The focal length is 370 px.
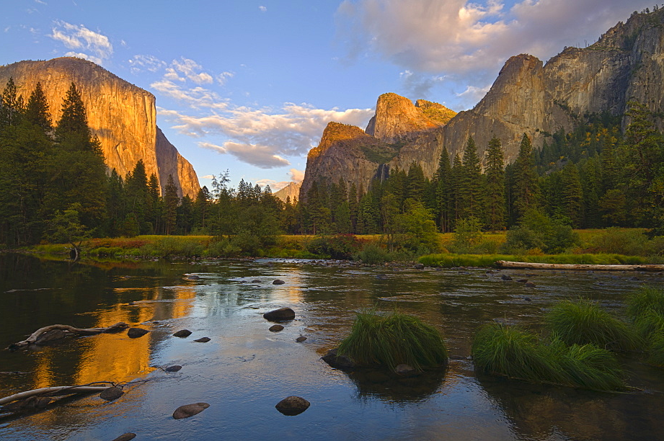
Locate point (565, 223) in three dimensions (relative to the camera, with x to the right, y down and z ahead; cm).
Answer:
(3938, 44, 6118)

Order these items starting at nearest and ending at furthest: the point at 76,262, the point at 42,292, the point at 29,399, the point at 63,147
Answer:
the point at 29,399 < the point at 42,292 < the point at 76,262 < the point at 63,147

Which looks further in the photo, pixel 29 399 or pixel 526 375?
pixel 526 375

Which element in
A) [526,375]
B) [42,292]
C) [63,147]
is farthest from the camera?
[63,147]

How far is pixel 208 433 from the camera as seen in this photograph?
6.06m

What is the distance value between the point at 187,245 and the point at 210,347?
147 ft

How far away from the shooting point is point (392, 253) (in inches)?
1744

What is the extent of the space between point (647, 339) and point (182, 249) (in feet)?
171

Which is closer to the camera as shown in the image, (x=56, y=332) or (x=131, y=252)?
(x=56, y=332)

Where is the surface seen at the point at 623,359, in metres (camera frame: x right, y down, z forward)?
(7.43, 3.55, 9.24)

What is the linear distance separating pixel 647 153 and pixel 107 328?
63522 mm

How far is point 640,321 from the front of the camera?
11.1 meters

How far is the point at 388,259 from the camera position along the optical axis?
43812 millimetres

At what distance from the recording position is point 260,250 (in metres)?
55.6

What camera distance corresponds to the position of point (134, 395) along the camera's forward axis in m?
7.51

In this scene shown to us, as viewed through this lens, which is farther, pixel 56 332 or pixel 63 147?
pixel 63 147

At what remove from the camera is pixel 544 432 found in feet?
19.4

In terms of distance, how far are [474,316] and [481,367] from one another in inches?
241

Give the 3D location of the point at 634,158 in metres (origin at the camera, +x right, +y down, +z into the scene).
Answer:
(42.84, -8.70, 51.03)

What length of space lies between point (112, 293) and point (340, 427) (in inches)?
724

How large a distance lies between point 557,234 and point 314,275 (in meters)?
34.5

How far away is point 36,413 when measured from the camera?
6586mm

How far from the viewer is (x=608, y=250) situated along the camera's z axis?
40094 millimetres
